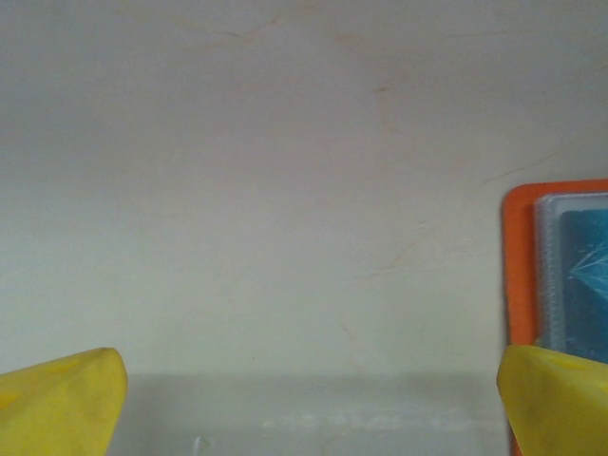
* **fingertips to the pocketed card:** Right by 83 mm; up by 23 mm; forward by 38 mm.
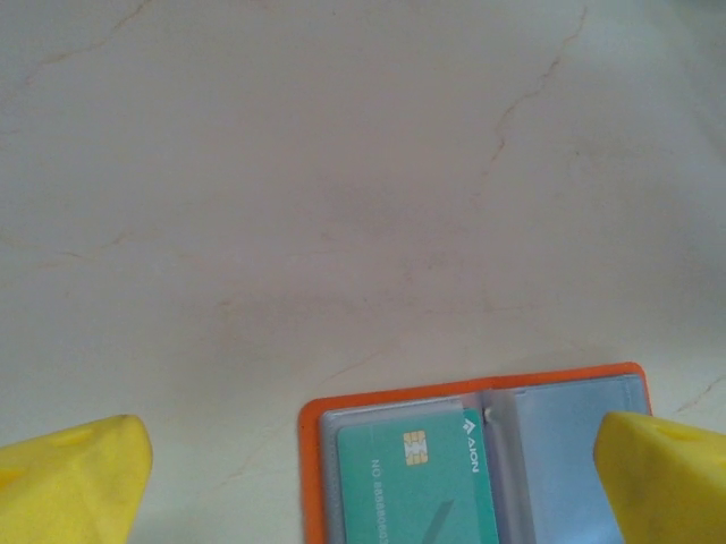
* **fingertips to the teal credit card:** Right by 16 mm; down by 57 mm; forward by 38 mm.
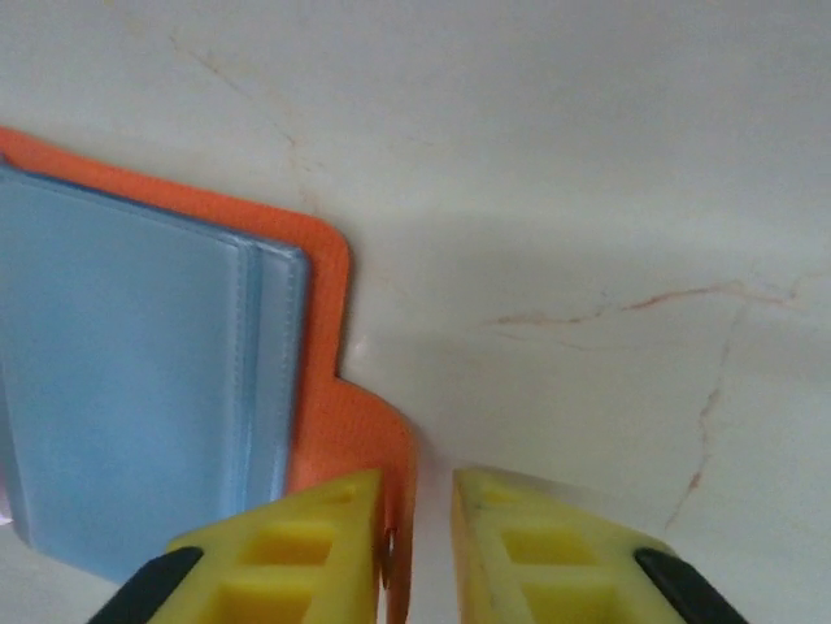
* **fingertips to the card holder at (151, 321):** Left by 50 mm; up by 28 mm; forward by 14 mm.
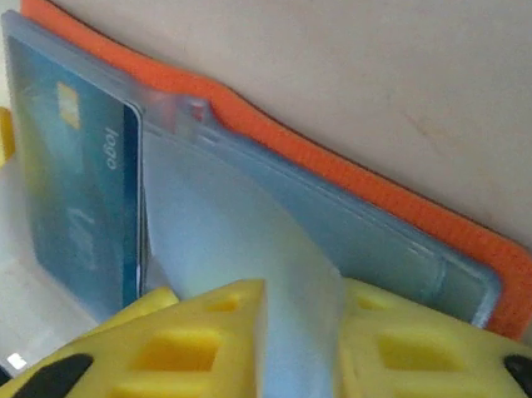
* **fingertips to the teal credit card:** Left by 56 mm; up by 15 mm; forward by 42 mm.
